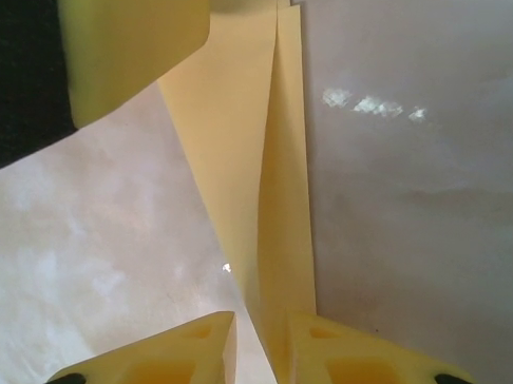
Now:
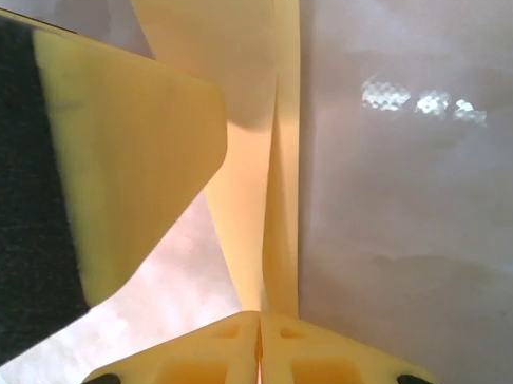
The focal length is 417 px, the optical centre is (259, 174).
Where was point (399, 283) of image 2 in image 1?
[435, 218]
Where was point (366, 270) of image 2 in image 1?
[401, 207]
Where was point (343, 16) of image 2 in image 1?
out of view
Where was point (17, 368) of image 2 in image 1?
out of view
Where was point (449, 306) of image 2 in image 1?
[485, 240]
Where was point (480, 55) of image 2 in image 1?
out of view
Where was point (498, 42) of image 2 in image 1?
out of view
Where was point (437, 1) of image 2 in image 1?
out of view
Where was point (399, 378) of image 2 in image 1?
on the gripper
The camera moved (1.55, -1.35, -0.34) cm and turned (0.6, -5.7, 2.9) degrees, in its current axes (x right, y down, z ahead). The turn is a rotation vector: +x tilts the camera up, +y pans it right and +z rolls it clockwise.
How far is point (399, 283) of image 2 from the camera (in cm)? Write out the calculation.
Same point in image 1: (435, 218)
Lens distortion: small
With the camera's turn undone = (435, 218) rotated by (-0.6, 5.7, -2.9) degrees = (489, 214)
Parallax in x = 489 − 399 = 90 px
Pixels from centre = 489 − 259 = 230 px
Depth = (focal length × move right − pixels from centre × move ahead) / parallax = (417 × 1.55 − 230 × (-0.34)) / 90 = (646.35 − (-78.2)) / 90 = 724.55 / 90 = 8.1 cm
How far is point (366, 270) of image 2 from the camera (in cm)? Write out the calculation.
Same point in image 1: (401, 207)
Lens distortion: small
With the camera's turn undone = (401, 207) rotated by (-0.6, 5.7, -2.9) degrees = (451, 204)
Parallax in x = 451 − 366 = 85 px
Pixels from centre = 451 − 259 = 192 px
Depth = (focal length × move right − pixels from centre × move ahead) / parallax = (417 × 1.55 − 192 × (-0.34)) / 85 = (646.35 − (-65.28)) / 85 = 711.63 / 85 = 8.4 cm
